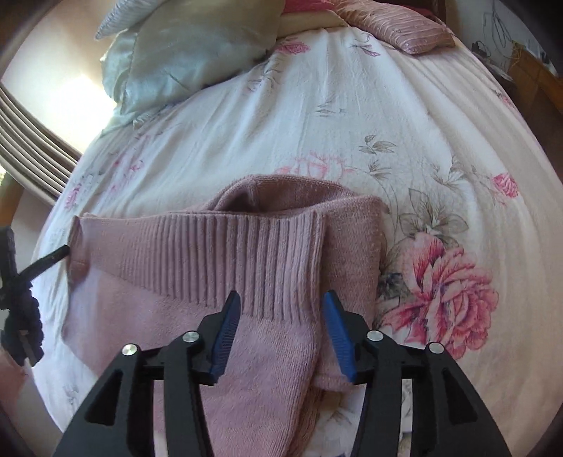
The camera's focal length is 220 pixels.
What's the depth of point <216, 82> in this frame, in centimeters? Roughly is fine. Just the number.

39

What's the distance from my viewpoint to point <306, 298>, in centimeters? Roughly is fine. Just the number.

14

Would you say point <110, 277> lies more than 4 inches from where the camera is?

Yep.

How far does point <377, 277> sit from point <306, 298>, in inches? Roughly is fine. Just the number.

2

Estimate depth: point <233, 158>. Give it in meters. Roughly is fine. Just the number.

0.25

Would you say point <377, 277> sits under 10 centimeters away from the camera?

Nope.

